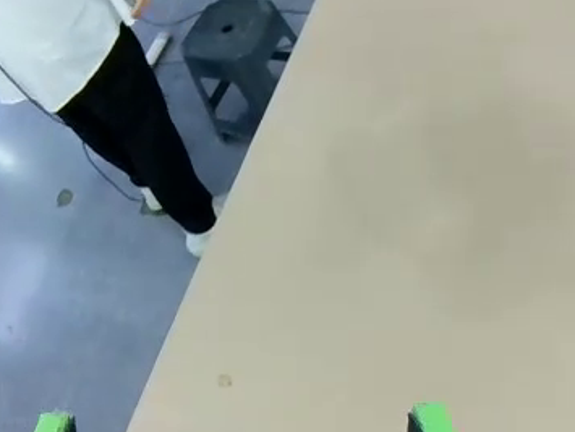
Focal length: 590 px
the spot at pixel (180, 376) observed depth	70.0 cm.
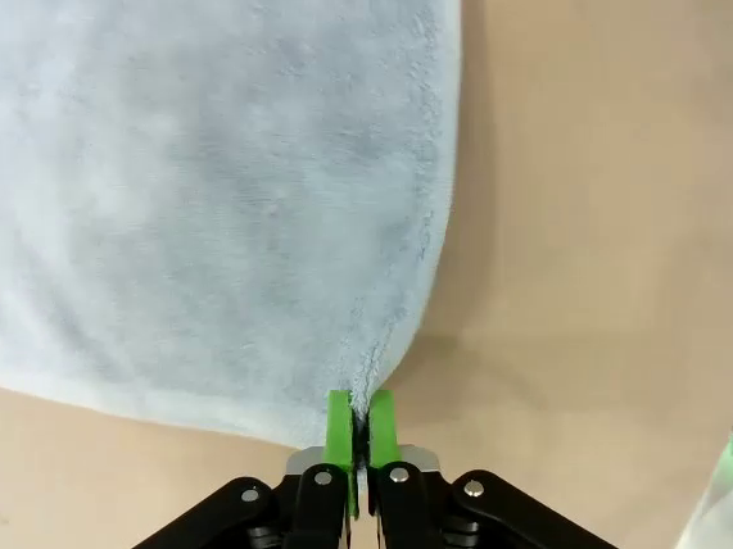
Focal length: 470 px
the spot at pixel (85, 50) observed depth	14.8 cm.
